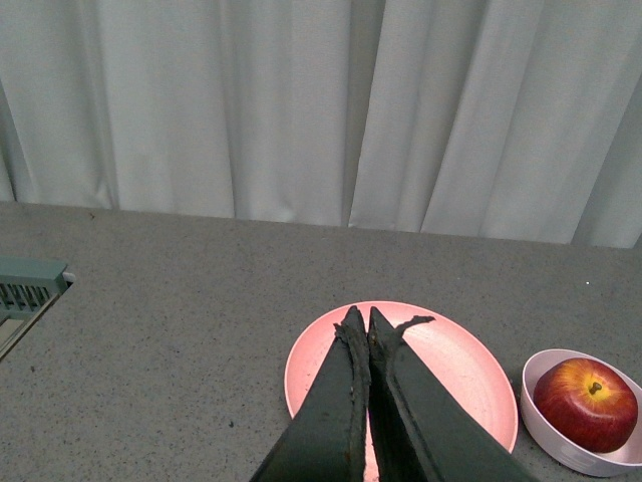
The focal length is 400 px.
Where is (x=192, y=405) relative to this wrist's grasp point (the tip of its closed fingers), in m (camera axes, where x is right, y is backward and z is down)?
(-0.137, -0.291, 0.137)

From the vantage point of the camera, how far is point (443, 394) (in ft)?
0.232

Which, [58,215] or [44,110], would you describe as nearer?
[44,110]

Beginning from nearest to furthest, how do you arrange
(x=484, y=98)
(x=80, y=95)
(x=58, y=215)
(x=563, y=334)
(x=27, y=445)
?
(x=27, y=445)
(x=563, y=334)
(x=484, y=98)
(x=80, y=95)
(x=58, y=215)

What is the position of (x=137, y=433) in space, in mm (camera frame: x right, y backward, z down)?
(-168, -366, 171)

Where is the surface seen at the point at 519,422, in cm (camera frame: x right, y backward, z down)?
(19.9, -39.8, 17.5)

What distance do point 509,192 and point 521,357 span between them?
0.295 m

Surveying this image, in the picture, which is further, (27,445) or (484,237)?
(484,237)

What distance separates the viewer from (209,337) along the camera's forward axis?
0.467 m

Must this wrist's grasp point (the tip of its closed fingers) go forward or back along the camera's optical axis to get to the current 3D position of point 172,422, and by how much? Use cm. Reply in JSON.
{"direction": "forward", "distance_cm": 27.5}

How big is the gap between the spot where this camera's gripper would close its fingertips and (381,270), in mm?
503

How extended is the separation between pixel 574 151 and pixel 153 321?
2.132 feet

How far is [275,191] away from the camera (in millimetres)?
675

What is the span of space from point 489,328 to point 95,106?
2.180 feet

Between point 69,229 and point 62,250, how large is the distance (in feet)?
0.186

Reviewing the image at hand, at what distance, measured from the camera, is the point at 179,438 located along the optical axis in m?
0.364

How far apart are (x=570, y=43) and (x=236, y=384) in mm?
606

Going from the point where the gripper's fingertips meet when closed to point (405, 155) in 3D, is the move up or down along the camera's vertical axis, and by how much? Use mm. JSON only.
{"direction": "up", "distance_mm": 162}

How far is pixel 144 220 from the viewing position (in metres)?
0.675

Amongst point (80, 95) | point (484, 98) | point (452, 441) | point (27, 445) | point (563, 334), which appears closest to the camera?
point (452, 441)

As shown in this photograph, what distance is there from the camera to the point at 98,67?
1.913ft

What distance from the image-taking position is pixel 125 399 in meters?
0.395

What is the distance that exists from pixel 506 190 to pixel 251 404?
516 mm

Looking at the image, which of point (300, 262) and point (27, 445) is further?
point (300, 262)

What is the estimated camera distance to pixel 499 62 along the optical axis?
1.767ft

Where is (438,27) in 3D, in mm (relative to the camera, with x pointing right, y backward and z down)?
(159, -534, -295)

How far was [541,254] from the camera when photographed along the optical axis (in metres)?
0.666
